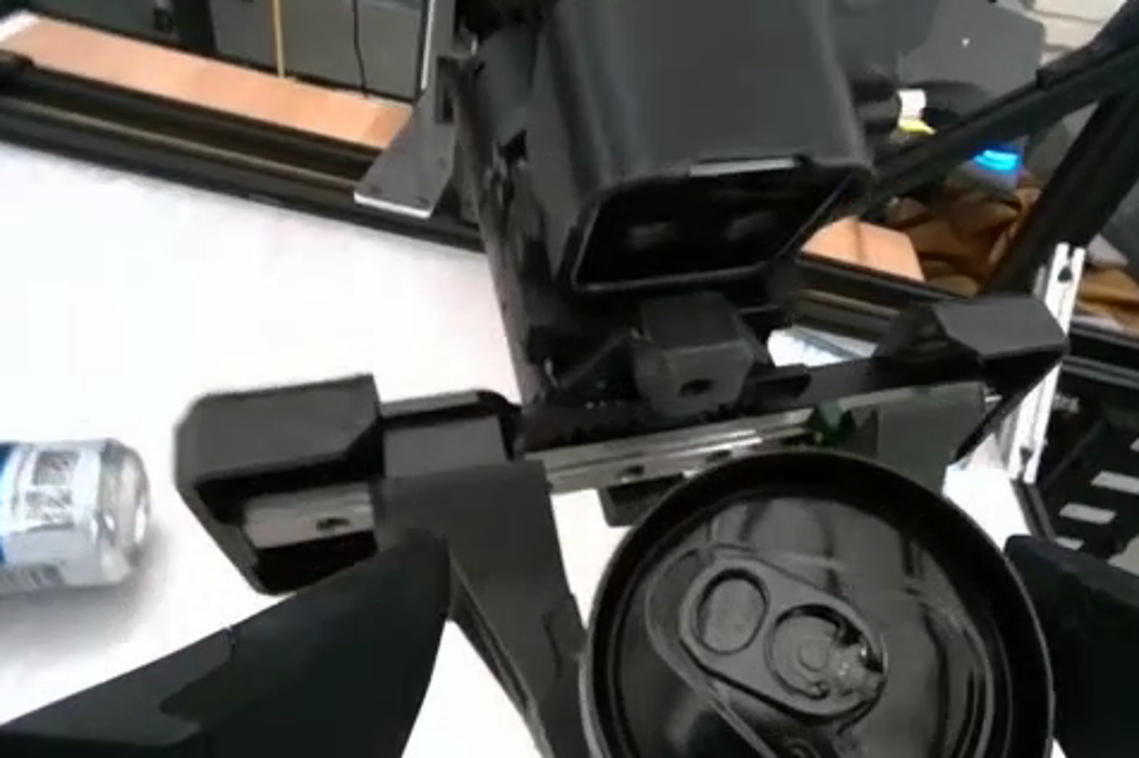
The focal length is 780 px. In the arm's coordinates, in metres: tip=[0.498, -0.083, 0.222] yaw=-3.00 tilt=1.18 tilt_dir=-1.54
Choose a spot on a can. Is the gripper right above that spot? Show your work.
Can: at (5, 517)
Going straight down, the gripper lands at: (719, 565)
Gap right in the picture ≈ -0.198 m
Gap up in the picture ≈ 0.107 m
Picture right, in the arm's axes = (cos(yaw), sin(yaw)) = (cos(-3.00), sin(-3.00)) = (-0.990, -0.141)
Picture up, in the arm's axes = (-sin(yaw), cos(yaw)) = (0.141, -0.990)
Move = gap right · picture right + gap up · picture up = -0.198 · (-0.990, -0.141) + 0.107 · (0.141, -0.990) = (0.211, -0.078) m
New position = tip + move = (0.498, -0.083) + (0.211, -0.078) = (0.709, -0.161) m
Distance to move = √(0.211² + (-0.078)²) = 0.225 m
Lined up (within 0.02 m)? 0.225 ≥ 0.02, so no
